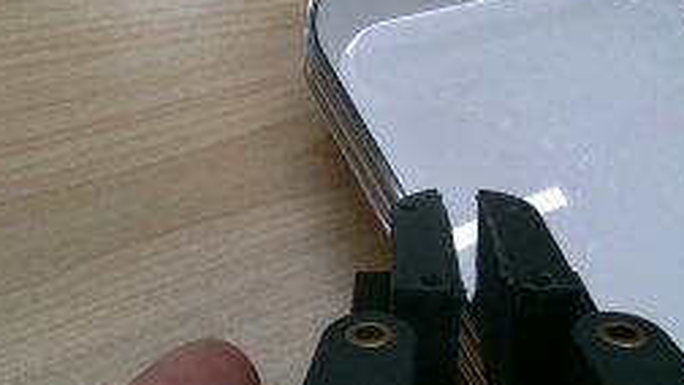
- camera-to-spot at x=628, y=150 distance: 16 centimetres
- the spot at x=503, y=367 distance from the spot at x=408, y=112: 10 centimetres
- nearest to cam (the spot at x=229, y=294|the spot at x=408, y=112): the spot at x=229, y=294
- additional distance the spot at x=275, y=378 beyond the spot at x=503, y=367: 5 centimetres
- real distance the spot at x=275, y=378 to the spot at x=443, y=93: 9 centimetres
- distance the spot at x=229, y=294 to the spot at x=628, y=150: 12 centimetres
